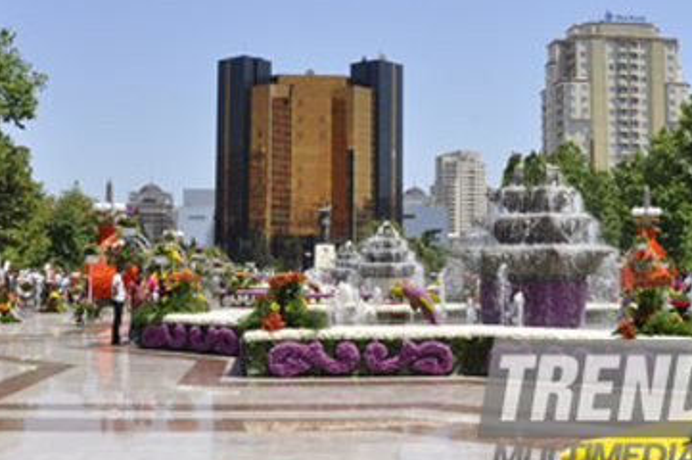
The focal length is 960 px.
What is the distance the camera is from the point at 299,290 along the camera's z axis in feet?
53.3

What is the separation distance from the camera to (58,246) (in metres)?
78.5

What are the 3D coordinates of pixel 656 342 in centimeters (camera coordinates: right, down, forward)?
(466, 169, 1422)

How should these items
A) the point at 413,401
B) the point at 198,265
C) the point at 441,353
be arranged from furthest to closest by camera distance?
the point at 198,265
the point at 441,353
the point at 413,401

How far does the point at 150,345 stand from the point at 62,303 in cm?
1934

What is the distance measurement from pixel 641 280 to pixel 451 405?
433 centimetres

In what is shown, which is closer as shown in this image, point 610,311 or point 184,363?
point 184,363

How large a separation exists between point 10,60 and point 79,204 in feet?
145

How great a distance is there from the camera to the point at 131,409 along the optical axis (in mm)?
12775

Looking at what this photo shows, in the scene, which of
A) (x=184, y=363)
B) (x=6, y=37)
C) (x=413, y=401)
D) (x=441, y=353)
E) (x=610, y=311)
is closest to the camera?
(x=413, y=401)

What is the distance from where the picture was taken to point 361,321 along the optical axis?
2266cm

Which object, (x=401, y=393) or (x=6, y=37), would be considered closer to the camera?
(x=401, y=393)

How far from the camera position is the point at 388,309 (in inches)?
986

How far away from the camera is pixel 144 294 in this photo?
77.7ft

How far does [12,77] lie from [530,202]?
24.9 metres

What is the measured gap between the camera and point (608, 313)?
26.5 metres

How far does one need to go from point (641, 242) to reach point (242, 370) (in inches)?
834

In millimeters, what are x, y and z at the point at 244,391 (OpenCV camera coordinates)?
(-1471, 2361, 14255)

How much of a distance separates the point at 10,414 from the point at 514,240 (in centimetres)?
1138

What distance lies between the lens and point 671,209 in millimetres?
54016

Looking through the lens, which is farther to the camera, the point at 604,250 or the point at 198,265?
the point at 198,265

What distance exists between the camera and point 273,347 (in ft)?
50.7

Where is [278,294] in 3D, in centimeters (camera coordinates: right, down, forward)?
(-111, 107, 1623)
